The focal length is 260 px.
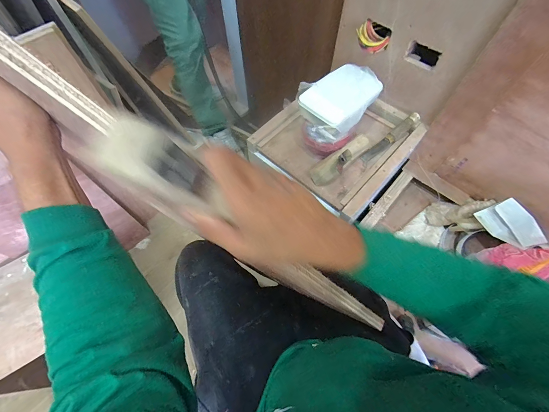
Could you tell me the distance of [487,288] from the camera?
0.289 meters

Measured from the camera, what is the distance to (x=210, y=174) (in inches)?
9.50

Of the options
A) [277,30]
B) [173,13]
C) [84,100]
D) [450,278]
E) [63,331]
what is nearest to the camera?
[84,100]

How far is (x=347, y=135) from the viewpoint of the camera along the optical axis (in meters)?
0.661

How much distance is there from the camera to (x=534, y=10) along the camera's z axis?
456 mm

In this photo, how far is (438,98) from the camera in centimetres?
66.5

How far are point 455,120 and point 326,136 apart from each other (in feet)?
1.105

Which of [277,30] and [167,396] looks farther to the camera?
[277,30]

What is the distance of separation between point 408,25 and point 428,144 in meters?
0.315

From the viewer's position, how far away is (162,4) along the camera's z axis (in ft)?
2.601

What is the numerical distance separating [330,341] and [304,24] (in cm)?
90.7

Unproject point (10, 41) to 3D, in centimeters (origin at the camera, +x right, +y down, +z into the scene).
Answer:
(-19.5, -12.1, 19.3)

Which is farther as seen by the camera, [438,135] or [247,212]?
[438,135]

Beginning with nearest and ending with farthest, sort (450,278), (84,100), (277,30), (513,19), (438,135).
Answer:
(84,100) < (450,278) < (513,19) < (438,135) < (277,30)

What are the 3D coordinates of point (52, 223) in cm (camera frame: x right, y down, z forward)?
(-21.6, 1.7, 25.3)

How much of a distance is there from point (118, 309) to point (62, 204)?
123 mm

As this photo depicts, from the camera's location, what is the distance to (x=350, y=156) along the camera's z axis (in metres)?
0.678

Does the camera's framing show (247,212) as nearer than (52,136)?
Yes

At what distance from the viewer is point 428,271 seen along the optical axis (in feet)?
1.051

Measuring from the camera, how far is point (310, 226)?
0.247 metres

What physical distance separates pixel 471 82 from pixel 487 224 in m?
0.377

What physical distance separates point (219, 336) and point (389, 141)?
0.637 metres

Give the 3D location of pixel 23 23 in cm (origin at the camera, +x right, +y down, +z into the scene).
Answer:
(-65.9, -47.7, 68.5)
